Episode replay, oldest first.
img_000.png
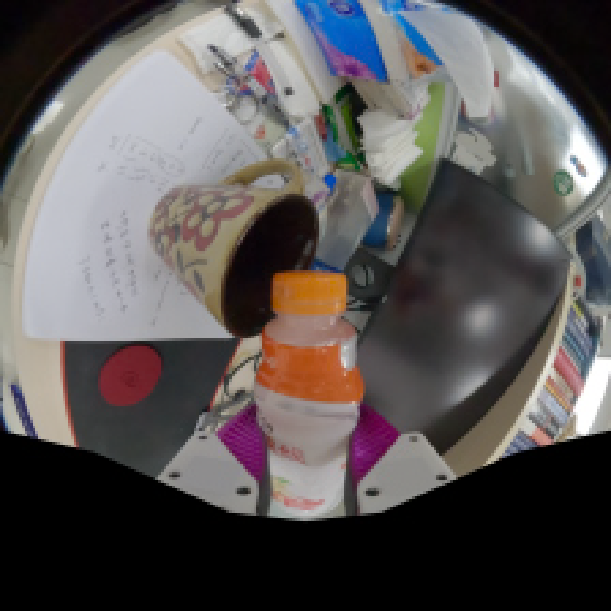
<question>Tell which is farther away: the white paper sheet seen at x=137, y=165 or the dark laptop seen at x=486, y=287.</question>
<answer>the dark laptop</answer>
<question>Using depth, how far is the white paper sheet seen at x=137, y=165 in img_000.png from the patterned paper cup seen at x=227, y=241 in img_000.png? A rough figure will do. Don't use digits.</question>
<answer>one hundred two millimetres</answer>
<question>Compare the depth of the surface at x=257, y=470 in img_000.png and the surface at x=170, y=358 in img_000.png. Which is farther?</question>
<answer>the surface at x=170, y=358 in img_000.png</answer>
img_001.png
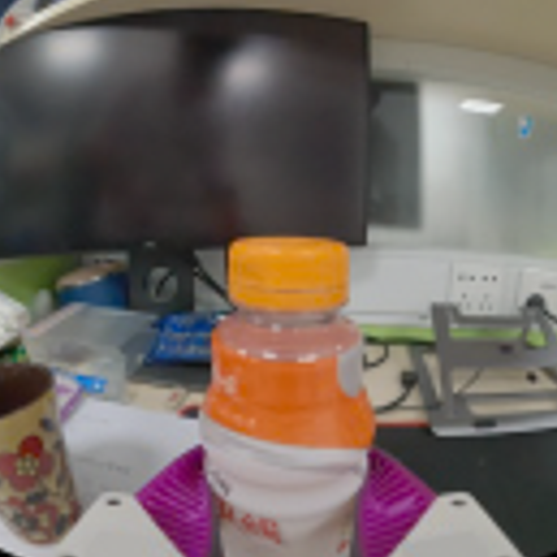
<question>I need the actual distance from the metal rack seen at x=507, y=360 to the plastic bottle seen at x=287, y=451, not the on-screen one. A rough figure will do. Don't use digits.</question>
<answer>four hundred nine millimetres</answer>
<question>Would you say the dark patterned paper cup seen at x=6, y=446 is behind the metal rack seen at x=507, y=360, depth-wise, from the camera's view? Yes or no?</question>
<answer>no</answer>
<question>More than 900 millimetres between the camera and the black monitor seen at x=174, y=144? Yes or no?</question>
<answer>no</answer>
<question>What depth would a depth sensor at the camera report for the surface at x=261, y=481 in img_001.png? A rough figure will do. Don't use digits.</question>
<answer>ninety-three millimetres</answer>
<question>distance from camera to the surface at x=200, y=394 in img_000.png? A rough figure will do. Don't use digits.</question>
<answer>three hundred thirty-nine millimetres</answer>
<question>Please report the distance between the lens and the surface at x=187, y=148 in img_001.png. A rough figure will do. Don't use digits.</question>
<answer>four hundred forty millimetres</answer>
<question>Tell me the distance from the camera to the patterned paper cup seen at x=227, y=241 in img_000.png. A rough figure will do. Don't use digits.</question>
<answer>ninety-three millimetres</answer>
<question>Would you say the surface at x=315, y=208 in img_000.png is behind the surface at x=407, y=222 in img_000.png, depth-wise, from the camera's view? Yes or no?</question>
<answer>no</answer>
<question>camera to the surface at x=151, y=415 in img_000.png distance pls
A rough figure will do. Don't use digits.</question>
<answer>two hundred forty-eight millimetres</answer>
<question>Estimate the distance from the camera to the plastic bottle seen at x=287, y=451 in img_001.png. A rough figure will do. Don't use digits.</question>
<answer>ninety-one millimetres</answer>
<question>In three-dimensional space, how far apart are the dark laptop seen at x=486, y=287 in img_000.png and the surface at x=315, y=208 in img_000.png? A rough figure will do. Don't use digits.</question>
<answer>three hundred fifty-three millimetres</answer>
